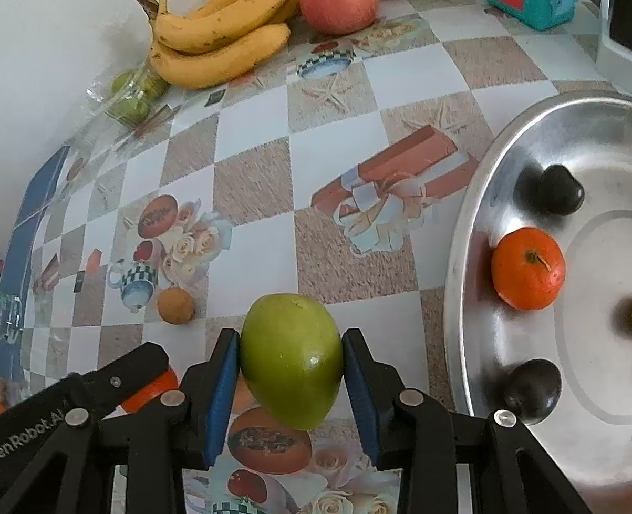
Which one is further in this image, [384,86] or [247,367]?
[384,86]

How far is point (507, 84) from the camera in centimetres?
17.1

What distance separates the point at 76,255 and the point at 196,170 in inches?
7.76

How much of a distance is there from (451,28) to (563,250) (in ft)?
0.661

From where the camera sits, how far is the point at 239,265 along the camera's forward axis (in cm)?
20.5

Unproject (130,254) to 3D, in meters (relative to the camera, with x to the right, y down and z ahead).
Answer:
(-0.167, -0.002, 0.257)

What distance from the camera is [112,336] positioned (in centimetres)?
23.4

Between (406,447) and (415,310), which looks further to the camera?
(415,310)

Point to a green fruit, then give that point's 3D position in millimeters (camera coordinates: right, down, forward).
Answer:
[292,362], at (-7, 34, 101)

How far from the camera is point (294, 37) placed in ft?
0.917

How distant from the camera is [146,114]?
1.104 feet

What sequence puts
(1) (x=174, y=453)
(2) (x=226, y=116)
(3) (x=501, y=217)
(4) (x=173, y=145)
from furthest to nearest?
1. (4) (x=173, y=145)
2. (2) (x=226, y=116)
3. (3) (x=501, y=217)
4. (1) (x=174, y=453)

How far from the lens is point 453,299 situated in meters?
0.120

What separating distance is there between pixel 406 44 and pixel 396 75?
41mm

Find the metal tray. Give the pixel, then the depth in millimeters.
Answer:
[473, 230], 127 millimeters

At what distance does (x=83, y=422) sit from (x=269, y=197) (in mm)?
177

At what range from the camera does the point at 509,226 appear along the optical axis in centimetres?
14.2

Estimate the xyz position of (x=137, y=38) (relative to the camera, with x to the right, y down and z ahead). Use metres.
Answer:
(-0.252, -0.323, 0.337)

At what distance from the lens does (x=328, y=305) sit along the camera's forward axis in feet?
0.573
